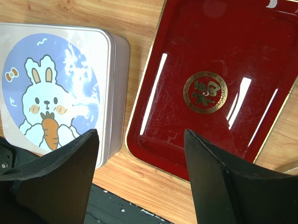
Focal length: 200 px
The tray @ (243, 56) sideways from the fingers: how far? right 12.4 cm
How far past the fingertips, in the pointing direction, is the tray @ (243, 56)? 12.2 cm
